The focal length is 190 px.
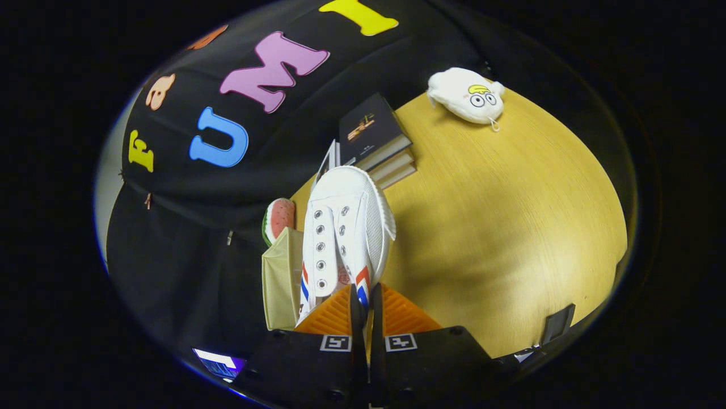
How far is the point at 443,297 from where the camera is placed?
282 millimetres

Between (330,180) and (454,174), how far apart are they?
278mm

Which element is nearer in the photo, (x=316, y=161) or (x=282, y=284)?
(x=282, y=284)

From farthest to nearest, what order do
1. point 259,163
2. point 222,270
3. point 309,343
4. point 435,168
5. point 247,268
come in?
point 247,268, point 222,270, point 259,163, point 435,168, point 309,343

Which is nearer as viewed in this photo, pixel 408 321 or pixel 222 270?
pixel 408 321

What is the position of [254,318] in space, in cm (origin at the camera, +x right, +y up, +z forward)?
(-72.9, -78.7, 83.7)

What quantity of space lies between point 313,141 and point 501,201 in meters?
0.731

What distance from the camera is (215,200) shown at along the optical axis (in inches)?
32.28

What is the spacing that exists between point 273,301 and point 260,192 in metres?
0.703

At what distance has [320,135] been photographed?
70.7 cm

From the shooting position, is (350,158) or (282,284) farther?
(282,284)

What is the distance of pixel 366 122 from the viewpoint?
0.426 metres

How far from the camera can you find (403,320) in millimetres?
87

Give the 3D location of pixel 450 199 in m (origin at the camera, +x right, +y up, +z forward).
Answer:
(0.161, 0.028, 0.338)

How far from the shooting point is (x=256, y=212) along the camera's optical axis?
39.16 inches

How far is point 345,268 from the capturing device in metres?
0.137

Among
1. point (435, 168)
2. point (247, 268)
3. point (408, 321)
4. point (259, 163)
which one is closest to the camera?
point (408, 321)

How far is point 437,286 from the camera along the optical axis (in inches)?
11.78

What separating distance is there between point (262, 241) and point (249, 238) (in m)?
0.103

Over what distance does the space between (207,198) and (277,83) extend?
32.38 inches

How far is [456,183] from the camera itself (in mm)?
336

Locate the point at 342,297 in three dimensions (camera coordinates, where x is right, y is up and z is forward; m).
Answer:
(-0.017, -0.069, 0.117)

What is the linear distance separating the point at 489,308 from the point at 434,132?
18.05 inches
